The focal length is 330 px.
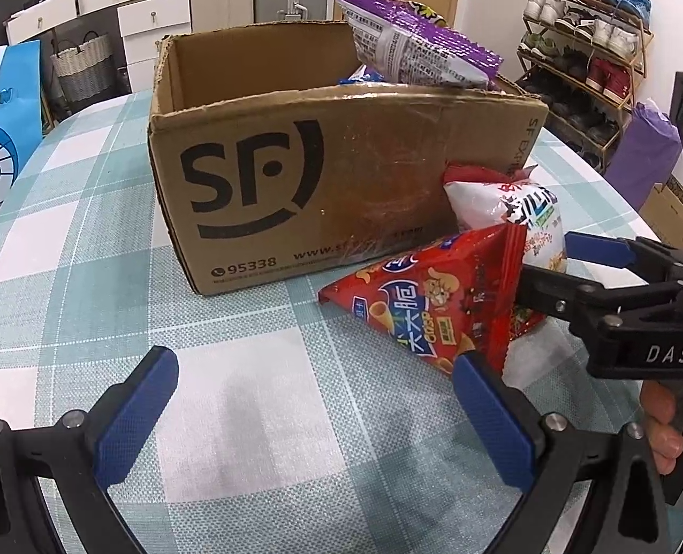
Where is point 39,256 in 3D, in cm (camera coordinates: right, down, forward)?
(-25.1, -1.2, 18.9)

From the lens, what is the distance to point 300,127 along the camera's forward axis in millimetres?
124

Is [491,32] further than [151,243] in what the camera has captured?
Yes

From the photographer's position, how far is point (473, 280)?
0.438ft

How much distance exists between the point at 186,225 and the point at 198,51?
0.185 m

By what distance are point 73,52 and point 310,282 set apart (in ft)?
6.895

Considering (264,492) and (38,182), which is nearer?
(264,492)

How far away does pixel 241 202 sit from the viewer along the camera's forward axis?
0.471 ft

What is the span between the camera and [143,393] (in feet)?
0.260

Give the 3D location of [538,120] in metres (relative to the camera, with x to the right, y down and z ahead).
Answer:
(0.134, -0.101, 0.173)

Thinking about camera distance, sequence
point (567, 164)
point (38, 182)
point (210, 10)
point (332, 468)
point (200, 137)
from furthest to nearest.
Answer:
point (210, 10)
point (567, 164)
point (38, 182)
point (332, 468)
point (200, 137)

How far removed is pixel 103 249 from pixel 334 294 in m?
0.182

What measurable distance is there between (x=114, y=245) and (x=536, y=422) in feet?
0.889

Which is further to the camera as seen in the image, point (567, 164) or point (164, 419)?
point (567, 164)

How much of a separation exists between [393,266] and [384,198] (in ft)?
0.142

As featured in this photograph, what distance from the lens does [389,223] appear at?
197 mm

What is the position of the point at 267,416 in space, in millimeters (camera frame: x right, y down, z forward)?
(-36, 71, 153)

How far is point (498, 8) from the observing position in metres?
1.823

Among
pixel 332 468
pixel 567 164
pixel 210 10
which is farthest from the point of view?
pixel 210 10

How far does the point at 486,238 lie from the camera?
0.126 meters

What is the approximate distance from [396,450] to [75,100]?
2297mm

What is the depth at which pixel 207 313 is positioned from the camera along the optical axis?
0.186 meters

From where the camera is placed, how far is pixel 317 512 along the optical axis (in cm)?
12.5
